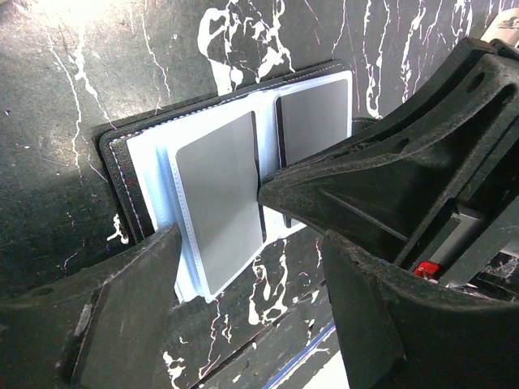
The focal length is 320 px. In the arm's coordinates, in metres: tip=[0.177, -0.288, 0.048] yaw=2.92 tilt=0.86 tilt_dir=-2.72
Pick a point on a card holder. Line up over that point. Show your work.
Card holder: at (188, 166)
Spot straight below the gripper: (224, 222)
Error right in the image ≈ -0.019 m
Error up in the image ≈ 0.035 m
Image right, in the arm's axes = (cos(yaw), sin(yaw)) = (cos(2.92), sin(2.92)) = (-0.976, 0.220)
Image up, in the arm's axes = (-sin(yaw), cos(yaw)) = (-0.220, -0.976)
Move = error right × image right + error up × image up = -0.019 × (-0.976, 0.220) + 0.035 × (-0.220, -0.976) = (0.011, -0.038) m
Goal = tip + move = (0.177, -0.288) + (0.011, -0.038) = (0.188, -0.326) m
Length of the move = √(0.011² + (-0.038)²) = 0.040 m
Lined up before the move (within 0.02 m)? 0.040 ≥ 0.02, so no
